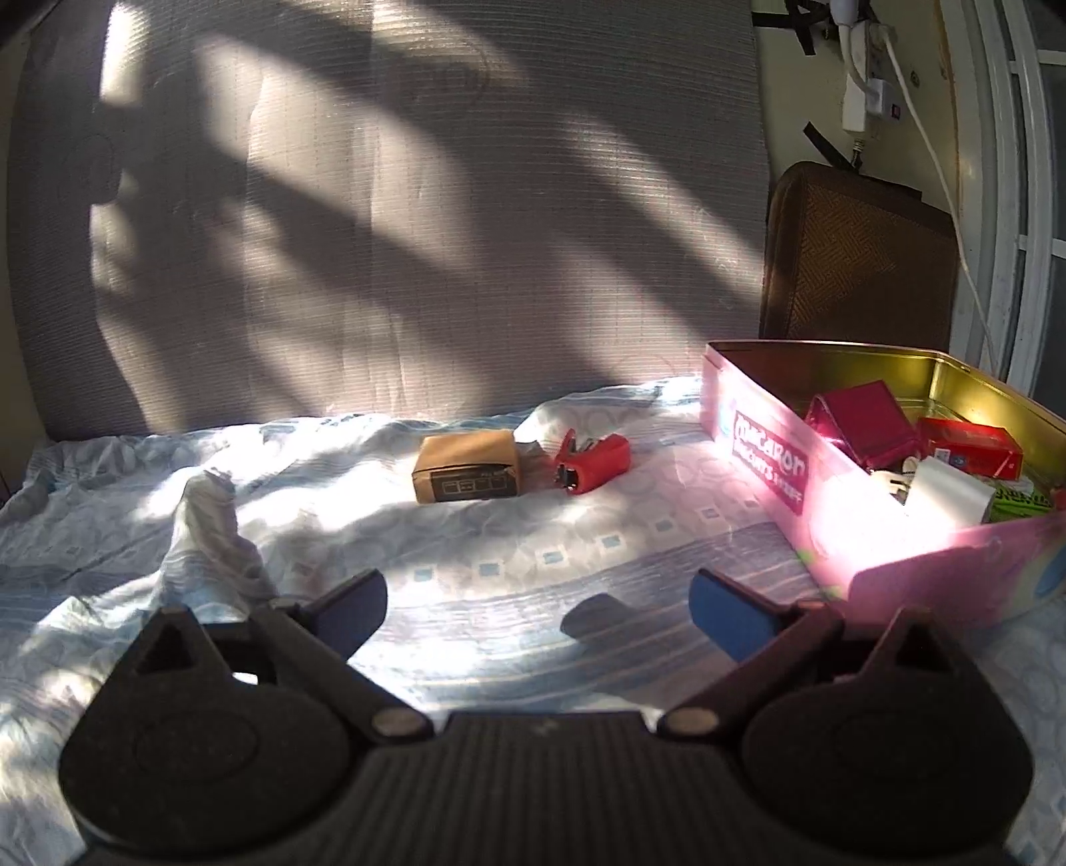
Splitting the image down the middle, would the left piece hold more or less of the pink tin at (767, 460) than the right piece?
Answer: less
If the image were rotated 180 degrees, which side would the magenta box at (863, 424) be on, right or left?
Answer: left
